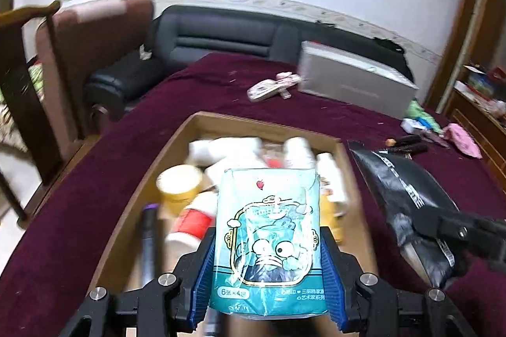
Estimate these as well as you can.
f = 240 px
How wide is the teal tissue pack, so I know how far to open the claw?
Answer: 4.8 cm
